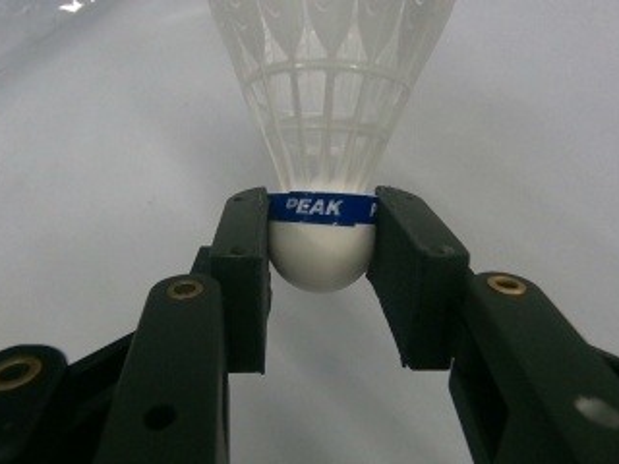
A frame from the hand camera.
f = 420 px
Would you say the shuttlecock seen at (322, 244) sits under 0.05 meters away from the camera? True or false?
False
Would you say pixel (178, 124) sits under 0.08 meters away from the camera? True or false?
False
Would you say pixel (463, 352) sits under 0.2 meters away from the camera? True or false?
True
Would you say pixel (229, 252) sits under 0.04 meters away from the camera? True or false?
False
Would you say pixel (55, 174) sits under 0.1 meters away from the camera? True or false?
False
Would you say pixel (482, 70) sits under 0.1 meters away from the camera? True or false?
False
